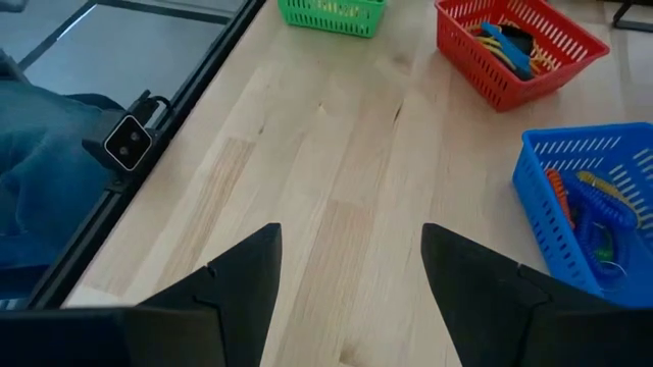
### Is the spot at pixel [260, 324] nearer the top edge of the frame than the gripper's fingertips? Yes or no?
No.

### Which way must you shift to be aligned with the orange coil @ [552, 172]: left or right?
right

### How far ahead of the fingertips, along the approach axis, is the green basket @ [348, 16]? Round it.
Looks like 37 centimeters.

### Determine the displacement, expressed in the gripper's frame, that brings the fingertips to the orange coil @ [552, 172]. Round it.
In the gripper's frame, the offset from the fingertips to the orange coil @ [552, 172] is 18 centimeters to the right, 3 centimeters down and 16 centimeters forward.

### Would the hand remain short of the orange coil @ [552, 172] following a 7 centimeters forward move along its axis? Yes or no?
Yes

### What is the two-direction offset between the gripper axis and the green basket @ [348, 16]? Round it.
Shift 2 centimeters to the right and 10 centimeters up.

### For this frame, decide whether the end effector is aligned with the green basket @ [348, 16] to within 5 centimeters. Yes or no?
No

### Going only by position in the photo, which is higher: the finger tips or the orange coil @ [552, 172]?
The orange coil @ [552, 172] is higher in the photo.

